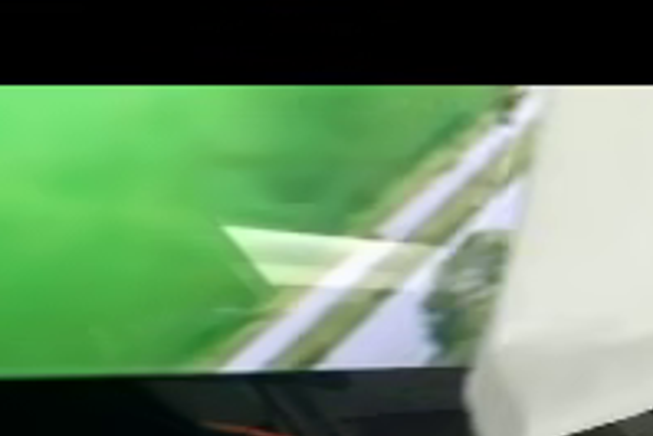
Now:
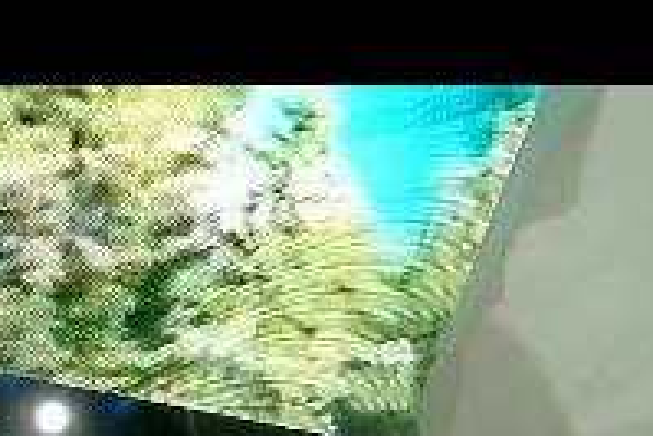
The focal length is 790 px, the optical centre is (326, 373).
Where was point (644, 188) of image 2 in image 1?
out of view
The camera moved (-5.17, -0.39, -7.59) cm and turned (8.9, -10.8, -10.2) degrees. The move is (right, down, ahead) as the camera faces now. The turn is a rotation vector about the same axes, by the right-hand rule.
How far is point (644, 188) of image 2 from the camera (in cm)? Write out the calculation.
In image 1: out of view, so can't triangulate
Estimated depth ≈ 20.4 cm
